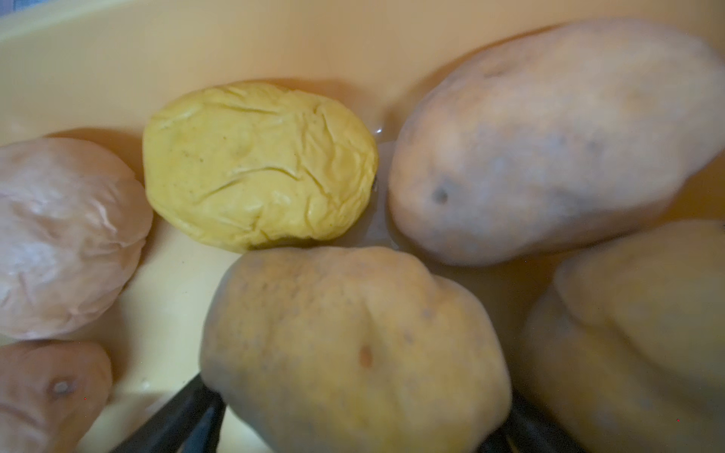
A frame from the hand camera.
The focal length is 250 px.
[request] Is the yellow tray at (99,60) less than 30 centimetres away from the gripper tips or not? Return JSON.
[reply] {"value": true}
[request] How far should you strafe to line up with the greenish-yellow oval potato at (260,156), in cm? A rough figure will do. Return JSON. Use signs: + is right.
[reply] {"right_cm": -3}
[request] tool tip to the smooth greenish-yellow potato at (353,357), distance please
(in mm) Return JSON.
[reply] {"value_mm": 41}
